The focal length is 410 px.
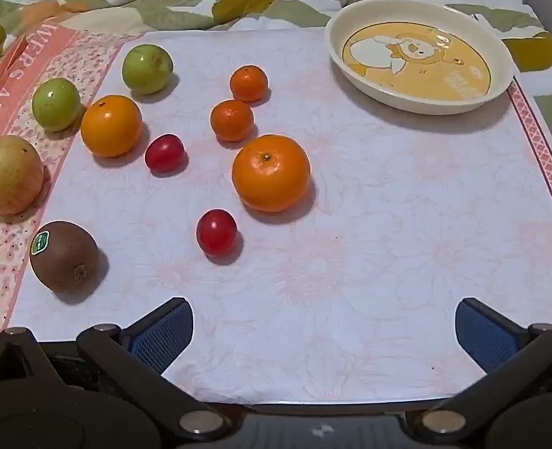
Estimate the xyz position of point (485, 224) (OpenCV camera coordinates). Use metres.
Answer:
(0.164, 0.001, 0.295)

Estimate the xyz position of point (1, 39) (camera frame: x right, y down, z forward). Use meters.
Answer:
(-0.741, -0.465, 0.829)

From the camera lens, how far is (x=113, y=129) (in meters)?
0.33

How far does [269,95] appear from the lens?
15.31 inches

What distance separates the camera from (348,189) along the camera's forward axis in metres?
0.32

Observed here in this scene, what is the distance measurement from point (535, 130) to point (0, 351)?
425 millimetres

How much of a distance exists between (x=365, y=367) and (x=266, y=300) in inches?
3.16

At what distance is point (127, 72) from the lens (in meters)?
0.38

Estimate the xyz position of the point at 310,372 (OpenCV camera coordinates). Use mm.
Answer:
(20, 94, 249)

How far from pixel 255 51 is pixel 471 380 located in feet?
1.26

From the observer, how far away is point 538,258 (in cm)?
27.4

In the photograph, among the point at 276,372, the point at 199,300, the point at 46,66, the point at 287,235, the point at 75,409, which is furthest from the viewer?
the point at 46,66

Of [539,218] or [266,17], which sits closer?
[539,218]

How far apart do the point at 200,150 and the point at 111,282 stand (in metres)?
0.14

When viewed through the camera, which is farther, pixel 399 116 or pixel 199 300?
pixel 399 116

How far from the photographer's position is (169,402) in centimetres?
6.4

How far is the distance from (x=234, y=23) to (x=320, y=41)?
440mm

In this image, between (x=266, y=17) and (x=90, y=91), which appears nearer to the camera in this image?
(x=90, y=91)

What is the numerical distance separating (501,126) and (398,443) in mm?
380

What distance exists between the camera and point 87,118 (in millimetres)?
332

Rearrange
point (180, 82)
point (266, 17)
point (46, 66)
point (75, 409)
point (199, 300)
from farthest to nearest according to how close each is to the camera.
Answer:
1. point (266, 17)
2. point (46, 66)
3. point (180, 82)
4. point (199, 300)
5. point (75, 409)

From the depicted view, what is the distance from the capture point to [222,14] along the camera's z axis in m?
0.79

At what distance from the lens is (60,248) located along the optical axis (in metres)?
0.27
